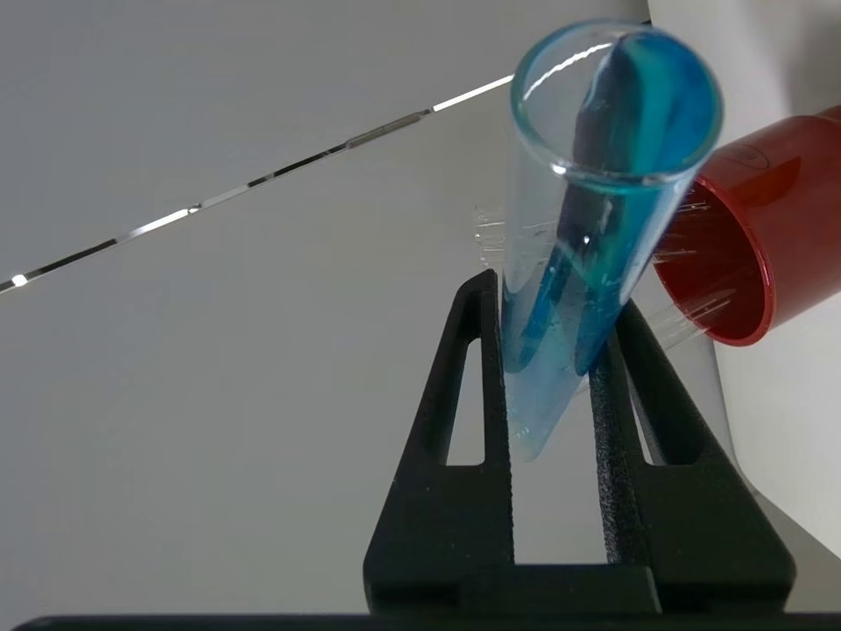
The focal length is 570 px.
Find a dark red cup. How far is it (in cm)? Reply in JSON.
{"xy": [802, 220], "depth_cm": 20.8}
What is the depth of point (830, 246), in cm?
21.3
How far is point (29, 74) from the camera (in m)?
0.27
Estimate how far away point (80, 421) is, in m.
0.33
